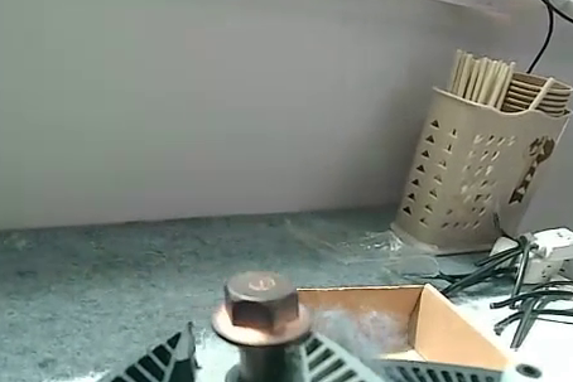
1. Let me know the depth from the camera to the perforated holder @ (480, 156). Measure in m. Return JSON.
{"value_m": 0.561}
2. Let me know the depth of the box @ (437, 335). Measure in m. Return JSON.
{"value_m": 0.414}
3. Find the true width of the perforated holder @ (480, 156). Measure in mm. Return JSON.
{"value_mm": 137}
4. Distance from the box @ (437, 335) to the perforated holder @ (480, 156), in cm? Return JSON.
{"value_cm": 23.4}
